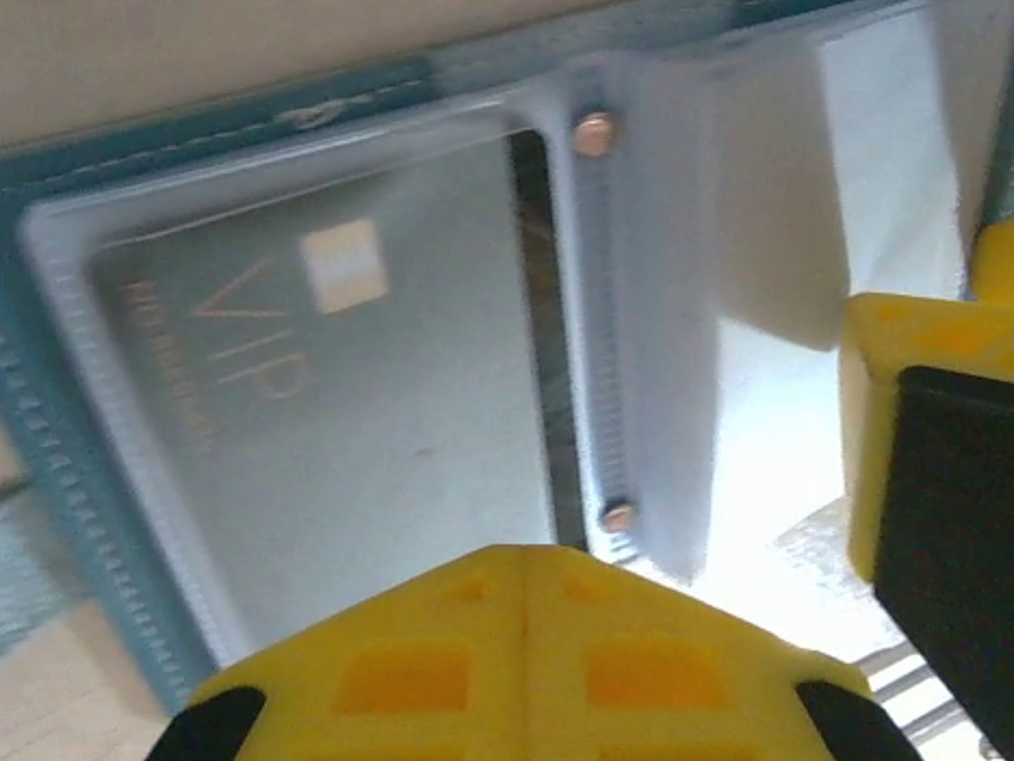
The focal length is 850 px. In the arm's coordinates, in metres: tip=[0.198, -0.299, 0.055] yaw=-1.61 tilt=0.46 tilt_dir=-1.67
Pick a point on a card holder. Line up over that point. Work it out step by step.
Card holder: at (538, 265)
Where the gripper would land: (416, 420)
Offset right in the picture ≈ 0.019 m
Offset up in the picture ≈ 0.020 m
Picture right, in the arm's axes = (cos(yaw), sin(yaw)) = (cos(-1.61), sin(-1.61)) = (-0.039, -0.999)
Picture up, in the arm's axes = (-sin(yaw), cos(yaw)) = (0.999, -0.039)
Move = offset right * picture right + offset up * picture up = 0.019 * (-0.039, -0.999) + 0.020 * (0.999, -0.039) = (0.019, -0.020) m
New position = tip + move = (0.198, -0.299) + (0.019, -0.020) = (0.217, -0.319) m
Distance to move = sqrt(0.019^2 + (-0.020)^2) = 0.028 m
Lined up already (within 0.02 m)? 0.028 >= 0.02, so no
